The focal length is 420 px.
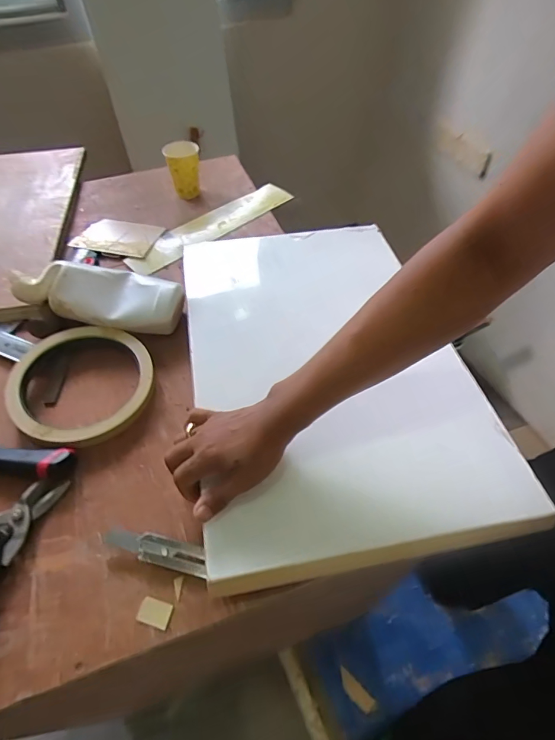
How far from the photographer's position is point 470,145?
1.266 m

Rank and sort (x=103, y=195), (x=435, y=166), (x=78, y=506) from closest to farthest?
1. (x=78, y=506)
2. (x=103, y=195)
3. (x=435, y=166)

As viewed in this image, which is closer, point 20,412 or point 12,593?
point 12,593

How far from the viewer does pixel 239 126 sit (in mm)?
1151

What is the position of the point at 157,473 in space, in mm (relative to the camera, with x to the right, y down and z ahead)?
(-145, 126, 504)

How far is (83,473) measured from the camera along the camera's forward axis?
19.67 inches

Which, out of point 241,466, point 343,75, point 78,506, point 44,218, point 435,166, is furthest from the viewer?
point 435,166

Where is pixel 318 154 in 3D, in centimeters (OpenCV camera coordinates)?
(12.5, -65.6, 126.6)

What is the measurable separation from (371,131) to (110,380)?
117.5 centimetres

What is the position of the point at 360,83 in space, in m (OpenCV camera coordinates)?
(0.240, -0.828, 1.202)

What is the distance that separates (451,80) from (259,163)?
1.800ft

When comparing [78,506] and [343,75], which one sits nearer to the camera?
[78,506]

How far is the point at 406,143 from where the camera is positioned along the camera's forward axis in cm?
138.0

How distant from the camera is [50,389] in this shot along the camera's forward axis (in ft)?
1.875

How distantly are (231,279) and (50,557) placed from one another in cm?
52.0

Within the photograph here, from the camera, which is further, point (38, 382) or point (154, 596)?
point (38, 382)

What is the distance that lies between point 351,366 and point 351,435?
128 mm

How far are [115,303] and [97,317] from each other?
3.1cm

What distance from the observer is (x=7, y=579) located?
430 mm

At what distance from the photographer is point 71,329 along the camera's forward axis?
60.3 cm

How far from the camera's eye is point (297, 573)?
15.68 inches

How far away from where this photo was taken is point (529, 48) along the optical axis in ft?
3.518

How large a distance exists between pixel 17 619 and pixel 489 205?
56.8 cm
